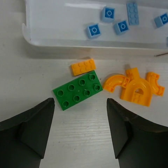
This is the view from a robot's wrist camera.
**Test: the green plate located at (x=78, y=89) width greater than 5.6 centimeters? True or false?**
false

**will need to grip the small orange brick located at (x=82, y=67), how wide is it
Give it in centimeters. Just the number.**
1.6

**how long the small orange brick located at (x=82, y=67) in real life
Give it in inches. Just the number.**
1.3

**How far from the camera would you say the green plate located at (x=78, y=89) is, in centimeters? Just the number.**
18.4

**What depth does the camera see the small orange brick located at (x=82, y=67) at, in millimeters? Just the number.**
186

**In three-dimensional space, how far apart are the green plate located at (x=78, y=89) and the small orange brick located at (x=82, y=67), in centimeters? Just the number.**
3.1

